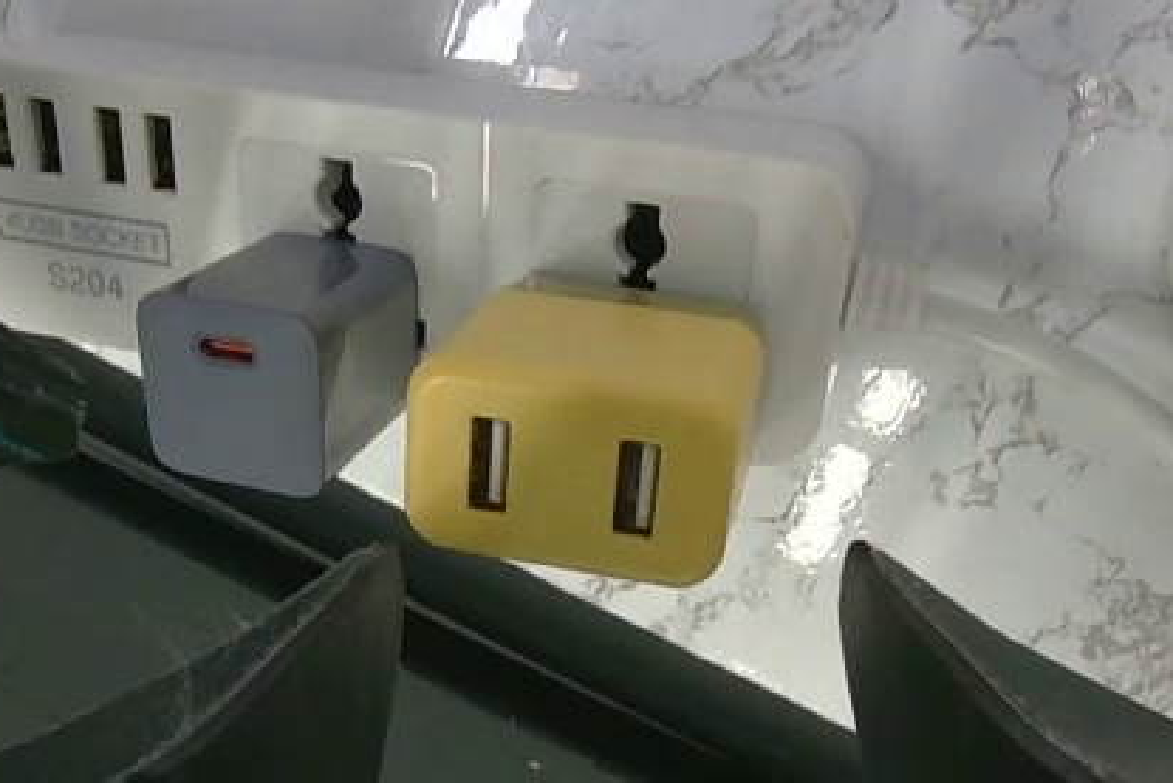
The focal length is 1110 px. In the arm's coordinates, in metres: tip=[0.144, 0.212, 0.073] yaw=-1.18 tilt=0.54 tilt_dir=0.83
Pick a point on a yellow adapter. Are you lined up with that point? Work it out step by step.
Yellow adapter: at (583, 419)
Where the gripper would land: (704, 411)
Error right in the picture ~ -0.002 m
Error up in the picture ~ 0.028 m
Picture right, in the arm's axes = (cos(yaw), sin(yaw)) = (cos(-1.18), sin(-1.18)) = (0.381, -0.925)
Picture up, in the arm's axes = (-sin(yaw), cos(yaw)) = (0.925, 0.381)
Move = error right * picture right + error up * picture up = -0.002 * (0.381, -0.925) + 0.028 * (0.925, 0.381) = (0.025, 0.013) m
Goal = tip + move = (0.144, 0.212) + (0.025, 0.013) = (0.169, 0.225) m
Length of the move = sqrt(0.025**2 + 0.013**2) = 0.028 m
Lined up (within 0.02 m)? 0.028 >= 0.02, so no
